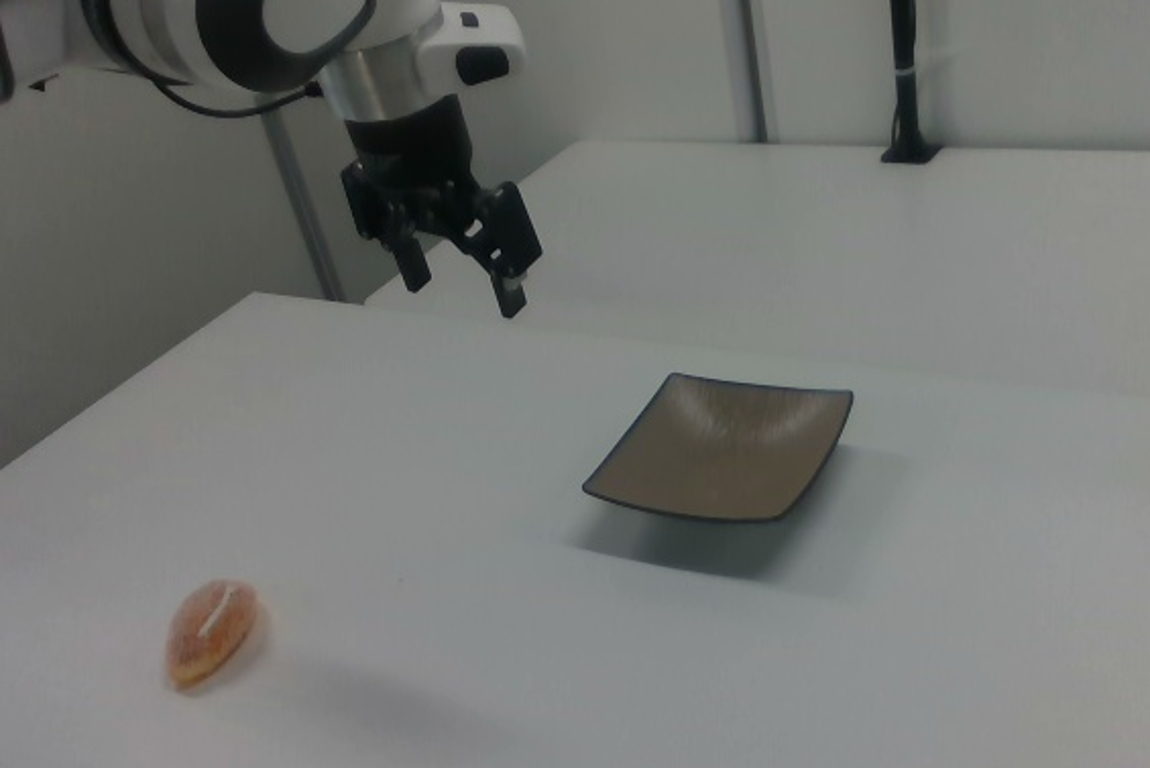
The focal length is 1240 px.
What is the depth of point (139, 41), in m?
0.673
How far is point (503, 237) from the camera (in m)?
0.820
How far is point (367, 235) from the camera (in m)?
0.902
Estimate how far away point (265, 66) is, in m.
0.659
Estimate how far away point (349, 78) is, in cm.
75.0
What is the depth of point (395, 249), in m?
0.899
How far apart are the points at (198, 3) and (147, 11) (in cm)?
4.1
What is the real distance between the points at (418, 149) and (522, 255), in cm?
10.0
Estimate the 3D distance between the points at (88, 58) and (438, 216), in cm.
23.1
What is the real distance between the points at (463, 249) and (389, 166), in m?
0.079
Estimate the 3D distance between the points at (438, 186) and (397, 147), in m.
0.045
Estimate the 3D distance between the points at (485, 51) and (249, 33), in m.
0.163
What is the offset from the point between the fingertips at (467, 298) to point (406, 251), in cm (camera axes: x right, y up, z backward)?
-4.4, 3.4, 0.3
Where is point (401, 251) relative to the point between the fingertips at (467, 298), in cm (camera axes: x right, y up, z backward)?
-4.7, 3.4, 0.6
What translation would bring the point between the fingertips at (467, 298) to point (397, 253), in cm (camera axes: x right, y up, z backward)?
-5.0, 3.2, 0.6
